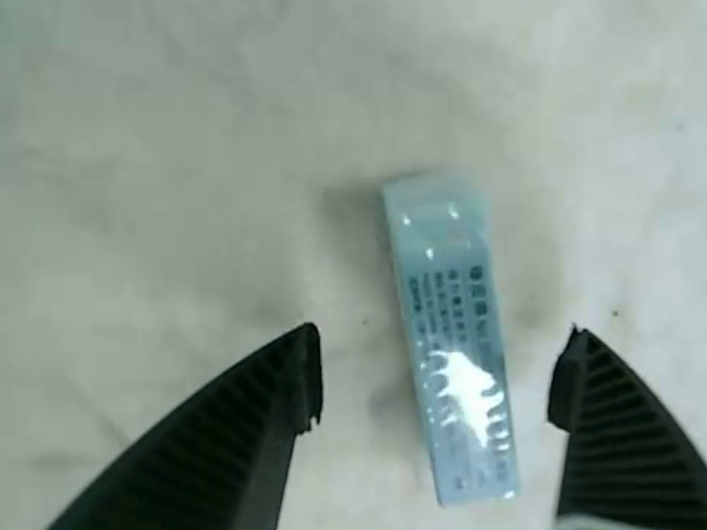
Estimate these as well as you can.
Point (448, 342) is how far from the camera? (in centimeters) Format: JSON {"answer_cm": 12.0}
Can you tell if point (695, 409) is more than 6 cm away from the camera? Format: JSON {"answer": true}
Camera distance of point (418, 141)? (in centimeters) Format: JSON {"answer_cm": 12.1}
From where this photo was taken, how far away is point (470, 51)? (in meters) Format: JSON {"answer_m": 0.115}
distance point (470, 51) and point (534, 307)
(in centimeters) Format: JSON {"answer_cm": 5.0}
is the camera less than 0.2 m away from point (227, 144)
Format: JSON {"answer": true}
